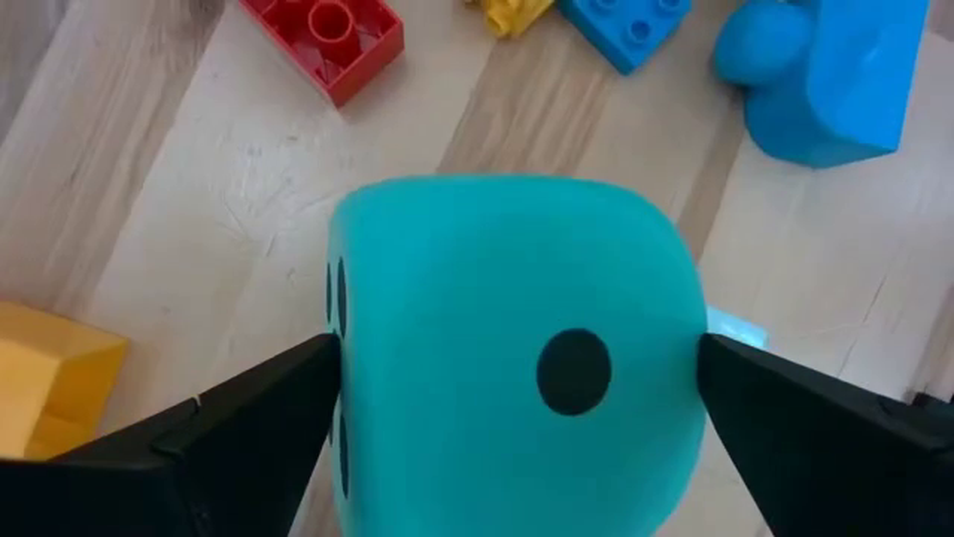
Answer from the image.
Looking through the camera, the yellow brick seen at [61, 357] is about 13.3 cm away.
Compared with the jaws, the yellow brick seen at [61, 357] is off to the left.
